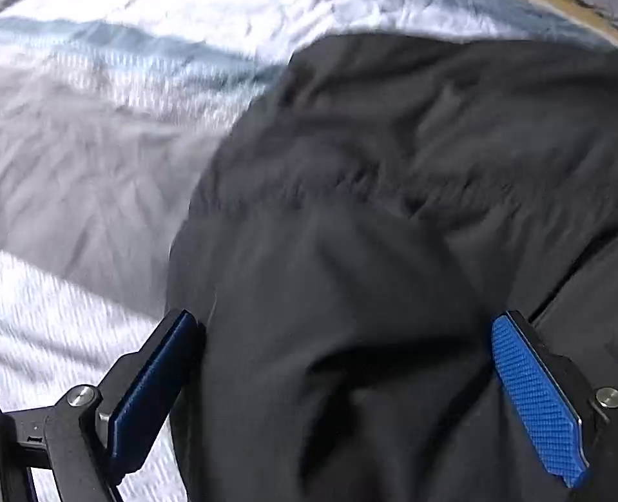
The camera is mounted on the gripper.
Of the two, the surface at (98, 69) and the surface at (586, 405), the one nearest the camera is the surface at (586, 405).
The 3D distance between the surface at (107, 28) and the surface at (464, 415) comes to 445 millimeters.
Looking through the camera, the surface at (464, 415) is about 104 millimeters away.
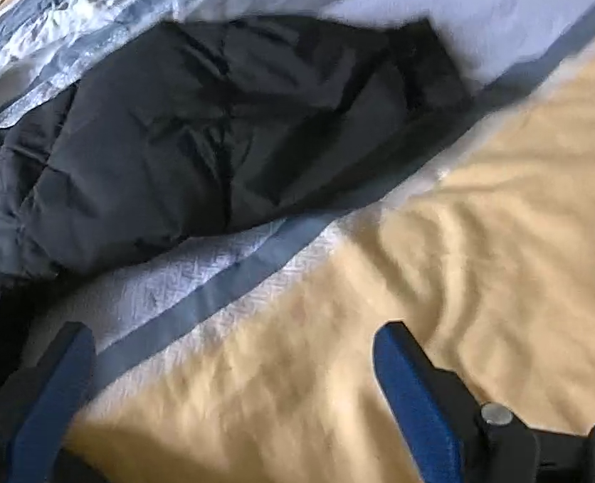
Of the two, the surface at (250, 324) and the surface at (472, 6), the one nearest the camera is the surface at (250, 324).
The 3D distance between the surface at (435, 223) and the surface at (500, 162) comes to 61 millimeters.
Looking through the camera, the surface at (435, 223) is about 247 millimeters away.
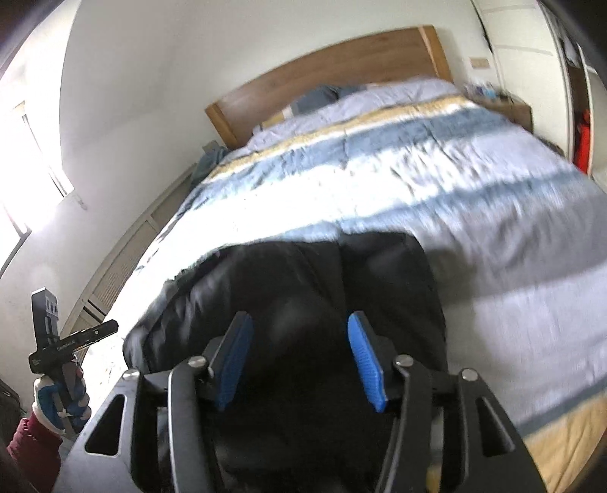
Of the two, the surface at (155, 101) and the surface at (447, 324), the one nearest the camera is the surface at (447, 324).
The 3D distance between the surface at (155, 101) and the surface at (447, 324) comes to 2466 millimeters.
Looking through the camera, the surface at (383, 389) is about 63 millimeters away.
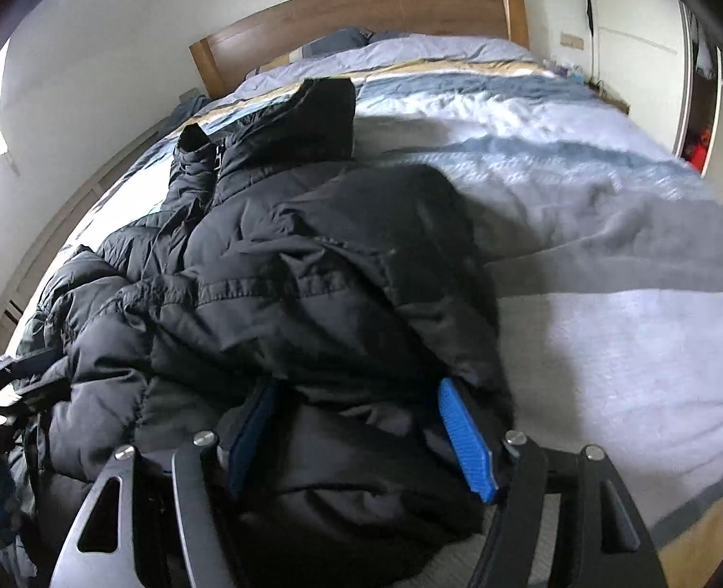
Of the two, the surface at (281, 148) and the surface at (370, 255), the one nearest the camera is the surface at (370, 255).
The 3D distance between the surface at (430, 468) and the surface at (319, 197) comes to 139 millimeters.
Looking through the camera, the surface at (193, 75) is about 1251 millimeters away.
